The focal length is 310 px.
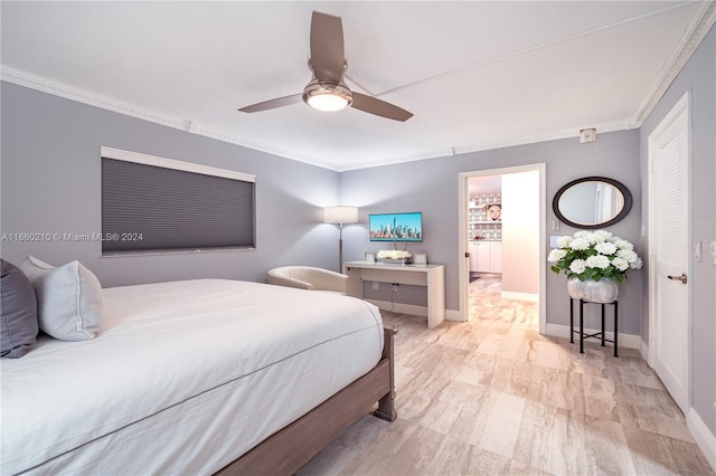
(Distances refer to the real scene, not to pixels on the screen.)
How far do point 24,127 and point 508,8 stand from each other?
333 centimetres

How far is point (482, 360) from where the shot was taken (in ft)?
9.73

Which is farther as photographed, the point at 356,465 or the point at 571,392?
the point at 571,392

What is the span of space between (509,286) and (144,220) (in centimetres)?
555

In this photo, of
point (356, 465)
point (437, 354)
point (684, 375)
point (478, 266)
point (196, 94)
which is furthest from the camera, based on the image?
point (478, 266)

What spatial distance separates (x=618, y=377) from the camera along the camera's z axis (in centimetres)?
260

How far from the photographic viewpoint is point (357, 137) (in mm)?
3736

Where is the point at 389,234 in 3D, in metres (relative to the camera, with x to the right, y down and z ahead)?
(0.48, -0.06, 4.72)

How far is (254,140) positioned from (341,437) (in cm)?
327

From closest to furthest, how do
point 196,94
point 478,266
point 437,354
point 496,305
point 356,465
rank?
1. point 356,465
2. point 196,94
3. point 437,354
4. point 496,305
5. point 478,266

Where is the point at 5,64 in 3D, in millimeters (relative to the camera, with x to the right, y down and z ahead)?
(-2444, -1205, 2178)

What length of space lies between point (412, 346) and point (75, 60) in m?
3.63

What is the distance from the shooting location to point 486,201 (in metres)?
8.55

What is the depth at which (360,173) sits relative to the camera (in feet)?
16.6

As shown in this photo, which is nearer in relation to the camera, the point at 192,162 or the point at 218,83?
the point at 218,83

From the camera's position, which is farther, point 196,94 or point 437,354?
point 437,354

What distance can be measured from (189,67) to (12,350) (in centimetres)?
196

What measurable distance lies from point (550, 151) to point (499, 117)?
3.27 feet

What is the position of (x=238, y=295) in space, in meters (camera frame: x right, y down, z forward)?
(-0.81, 0.39, 2.13)

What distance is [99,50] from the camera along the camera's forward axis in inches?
79.6

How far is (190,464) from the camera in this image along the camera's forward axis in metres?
1.04

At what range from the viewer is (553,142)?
3.62 metres

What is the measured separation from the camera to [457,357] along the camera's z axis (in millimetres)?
3049
